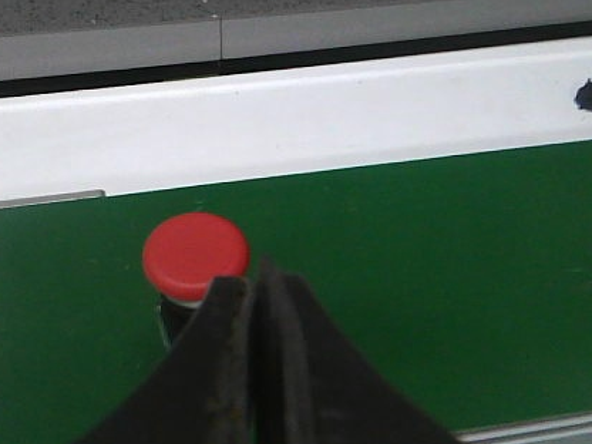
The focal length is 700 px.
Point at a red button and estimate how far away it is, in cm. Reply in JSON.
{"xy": [194, 248], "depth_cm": 25.7}
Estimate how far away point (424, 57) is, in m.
0.555
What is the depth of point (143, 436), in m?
0.069
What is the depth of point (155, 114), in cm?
50.9
